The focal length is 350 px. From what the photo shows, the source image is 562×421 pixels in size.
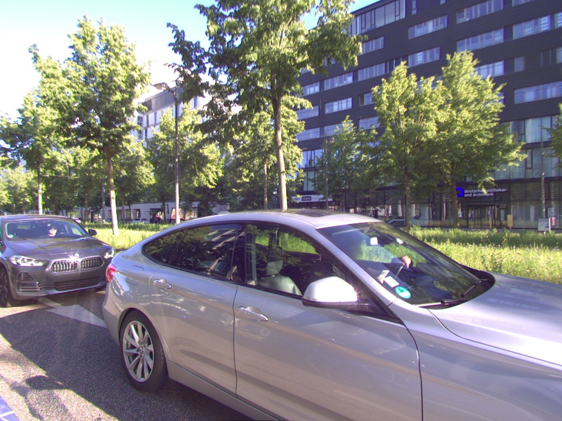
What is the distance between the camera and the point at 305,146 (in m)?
52.6

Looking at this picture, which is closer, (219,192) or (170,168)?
(170,168)

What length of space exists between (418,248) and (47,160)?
81.3 feet

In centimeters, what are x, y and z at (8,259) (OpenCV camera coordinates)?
(-441, 78, 538)

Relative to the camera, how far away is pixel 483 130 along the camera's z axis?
24932 millimetres

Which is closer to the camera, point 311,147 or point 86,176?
point 86,176

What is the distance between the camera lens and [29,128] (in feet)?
68.7

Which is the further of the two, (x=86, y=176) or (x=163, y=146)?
(x=86, y=176)

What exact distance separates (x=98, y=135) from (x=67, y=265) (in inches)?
455

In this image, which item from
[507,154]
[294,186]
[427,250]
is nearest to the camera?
[427,250]

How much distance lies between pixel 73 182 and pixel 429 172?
4218 centimetres

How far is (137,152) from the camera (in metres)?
37.0

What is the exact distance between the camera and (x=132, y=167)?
36210mm

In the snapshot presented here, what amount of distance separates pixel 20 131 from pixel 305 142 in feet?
124

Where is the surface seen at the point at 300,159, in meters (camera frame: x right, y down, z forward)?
(1.51, -3.95, 27.83)

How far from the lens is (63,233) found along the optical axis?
756 cm

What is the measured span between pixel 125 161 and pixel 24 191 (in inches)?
1538

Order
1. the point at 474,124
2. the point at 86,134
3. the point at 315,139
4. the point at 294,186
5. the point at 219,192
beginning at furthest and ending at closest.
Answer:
the point at 315,139
the point at 219,192
the point at 294,186
the point at 474,124
the point at 86,134

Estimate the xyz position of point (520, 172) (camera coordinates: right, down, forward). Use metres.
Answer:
(24.25, -3.81, 37.48)

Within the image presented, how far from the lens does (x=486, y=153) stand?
2547cm

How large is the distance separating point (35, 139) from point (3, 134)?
2.63 metres

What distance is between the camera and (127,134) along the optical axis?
49.9 ft

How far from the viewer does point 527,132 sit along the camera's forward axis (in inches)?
1466
